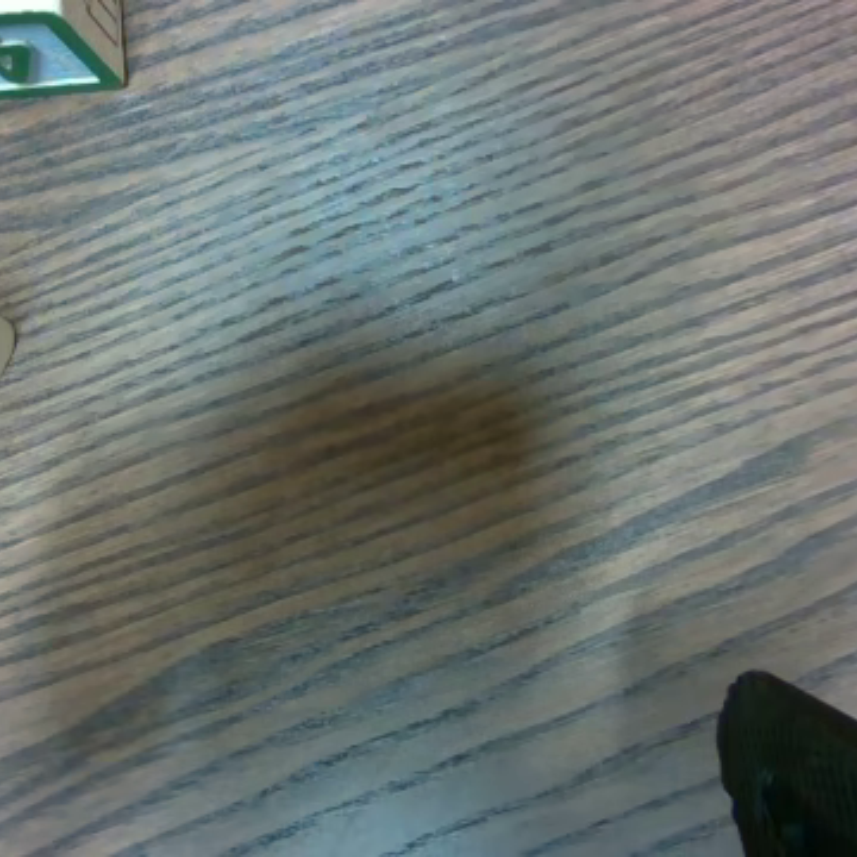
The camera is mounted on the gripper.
The distance from the camera to the green-edged cube @ (5, 48) comes out to 117 millimeters.
The alignment correction needed for the green-edged cube @ (5, 48) in the gripper's own frame is 53 millimeters to the left and 75 millimeters up.
